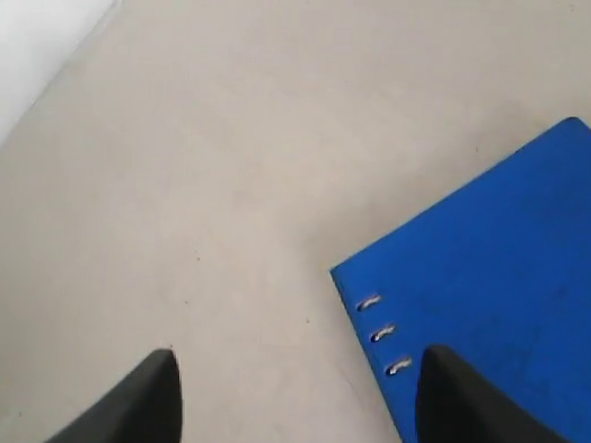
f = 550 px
Seen from the wrist camera, the blue binder at x=528, y=272 is offset from the fingertips by eleven centimetres to the right.
In the pointing direction, the distance still to close between the jaws and the blue binder at x=528, y=272 is fourteen centimetres.
